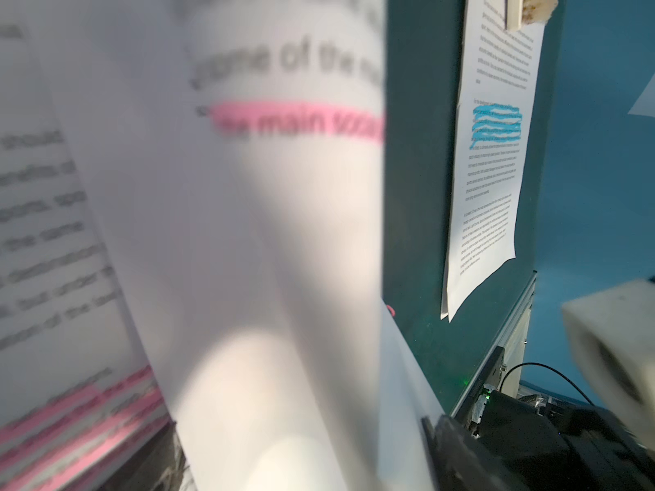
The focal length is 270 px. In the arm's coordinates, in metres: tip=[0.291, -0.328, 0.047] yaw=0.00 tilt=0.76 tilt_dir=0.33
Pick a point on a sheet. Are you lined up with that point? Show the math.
Sheet: pixel (501, 55)
Where the gripper would land if it went straight down: (257, 377)
Gap right in the picture: about 0.238 m
Gap up in the picture: about 0.175 m
Picture right, in the arm's axes = (cos(yaw), sin(yaw)) = (cos(0.00), sin(0.00)) = (1.000, 0.000)
Picture up, in the arm's axes = (-sin(yaw), cos(yaw)) = (0.000, 1.000)
Move = gap right * picture right + gap up * picture up = 0.238 * (1.000, 0.000) + 0.175 * (0.000, 1.000) = (0.238, 0.175) m
New position = tip + move = (0.291, -0.328) + (0.238, 0.175) = (0.529, -0.153) m
Length of the move = sqrt(0.238^2 + 0.175^2) = 0.295 m
Lined up (within 0.02 m)? 0.295 >= 0.02, so no
